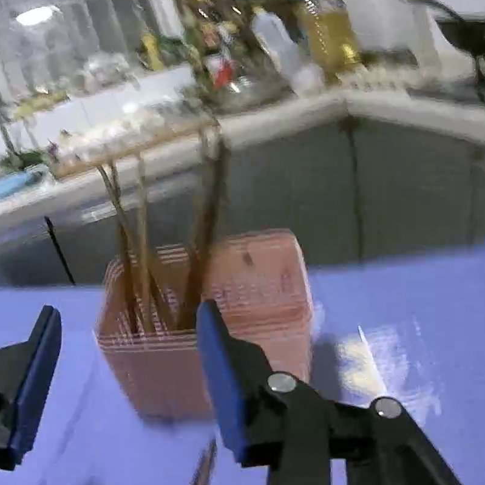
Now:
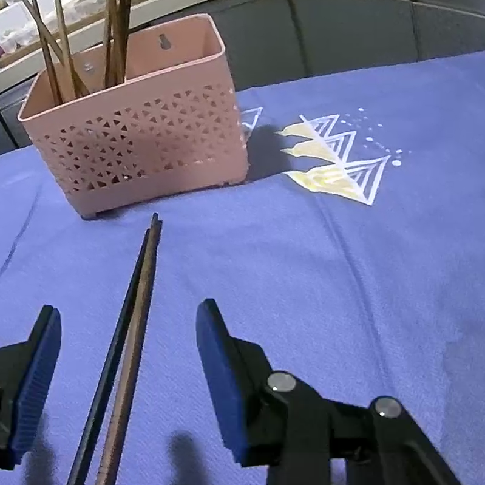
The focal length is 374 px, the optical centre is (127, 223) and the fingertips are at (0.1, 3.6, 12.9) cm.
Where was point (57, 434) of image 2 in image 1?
out of view
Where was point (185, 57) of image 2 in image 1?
[264, 278]
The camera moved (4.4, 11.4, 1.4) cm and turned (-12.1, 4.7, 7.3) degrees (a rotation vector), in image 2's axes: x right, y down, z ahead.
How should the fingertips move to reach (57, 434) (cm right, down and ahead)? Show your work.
Same point in image 1: out of view, so can't triangulate
Depth ≈ 18.3 cm
Right of the camera ≈ -3.9 cm
Down from the camera ≈ 11.8 cm
Offset = (right, down, depth) - fingertips = (-3.9, 11.8, 18.3) - (0.1, 3.6, 12.9) = (-4.0, 8.2, 5.4) cm
If I closed now, would that point be between the fingertips? no
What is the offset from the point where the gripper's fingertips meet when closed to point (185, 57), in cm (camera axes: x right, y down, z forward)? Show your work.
Same point in image 1: (264, 278)
Lens distortion: too large to triangulate
Depth ≈ 31.2 cm
Right of the camera ≈ 5.2 cm
Down from the camera ≈ -14.9 cm
Offset = (right, down, depth) - fingertips = (5.2, -14.9, 31.2) - (0.1, 3.6, 12.9) = (5.1, -18.5, 18.3) cm
If I closed now, would that point be between the fingertips? no
